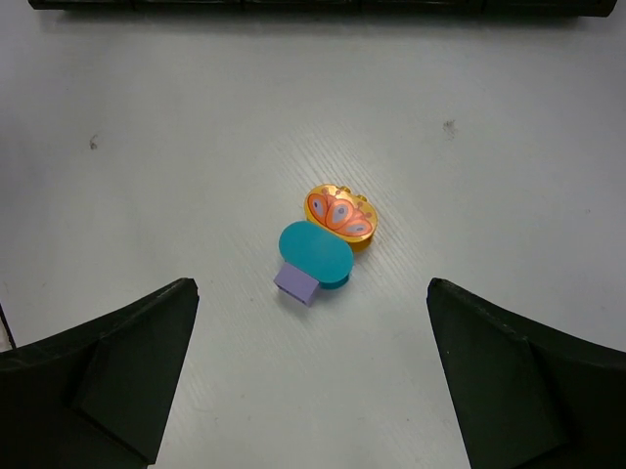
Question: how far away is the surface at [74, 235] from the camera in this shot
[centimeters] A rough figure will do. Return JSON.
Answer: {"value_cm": 36}

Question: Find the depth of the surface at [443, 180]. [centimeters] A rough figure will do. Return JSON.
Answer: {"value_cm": 35}

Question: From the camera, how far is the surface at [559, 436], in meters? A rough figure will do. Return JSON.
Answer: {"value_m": 0.07}

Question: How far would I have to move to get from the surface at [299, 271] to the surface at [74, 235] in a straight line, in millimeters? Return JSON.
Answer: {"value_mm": 221}

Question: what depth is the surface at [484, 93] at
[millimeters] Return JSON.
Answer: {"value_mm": 377}

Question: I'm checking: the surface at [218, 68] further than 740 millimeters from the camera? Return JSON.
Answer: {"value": false}

